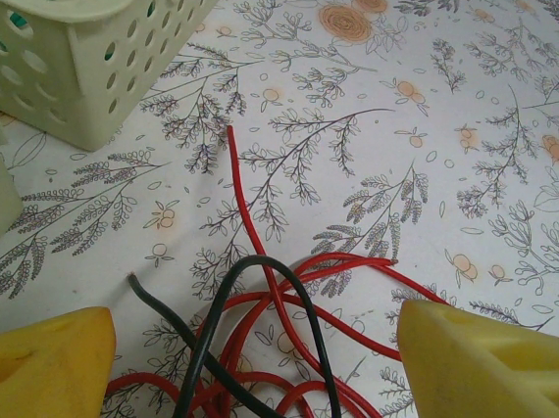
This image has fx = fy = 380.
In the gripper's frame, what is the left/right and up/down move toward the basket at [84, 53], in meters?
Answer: 0.053m to the left, 0.057m up
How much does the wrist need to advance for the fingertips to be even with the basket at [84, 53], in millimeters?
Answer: ~56mm
